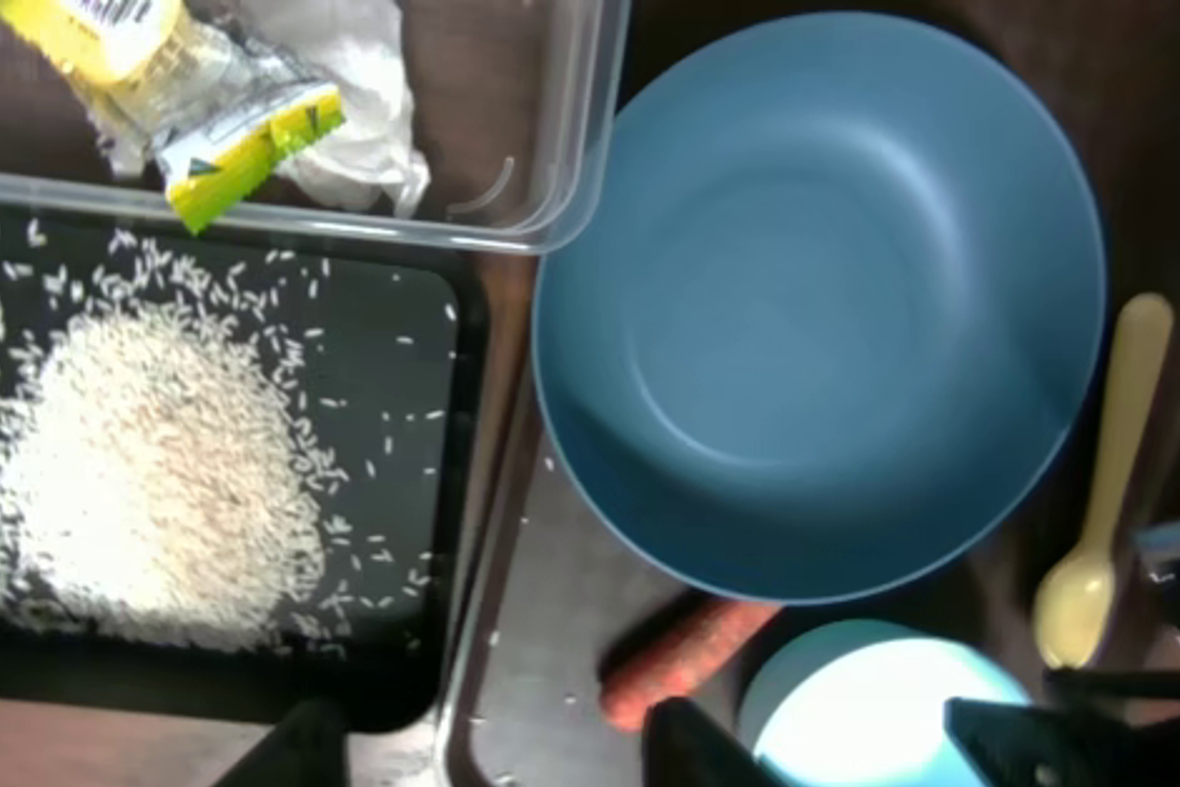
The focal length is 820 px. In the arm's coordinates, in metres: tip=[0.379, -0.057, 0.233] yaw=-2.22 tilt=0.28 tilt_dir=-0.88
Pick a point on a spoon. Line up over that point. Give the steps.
Spoon: pixel (1078, 585)
Going straight down, the gripper lands at: (445, 427)
Offset right in the picture ≈ 0.269 m
Offset up in the picture ≈ -0.065 m
Picture right, in the arm's axes = (cos(yaw), sin(yaw)) = (cos(-2.22), sin(-2.22)) = (-0.605, -0.797)
Picture up, in the arm's axes = (-sin(yaw), cos(yaw)) = (0.797, -0.605)
Move = offset right × picture right + offset up × picture up = 0.269 × (-0.605, -0.797) + (-0.065) × (0.797, -0.605) = (-0.215, -0.175) m
New position = tip + move = (0.379, -0.057) + (-0.215, -0.175) = (0.164, -0.232) m
Distance to move = √((-0.215)² + (-0.175)²) = 0.277 m
Lined up to begin with (within 0.02 m)? 0.277 ≥ 0.02, so no
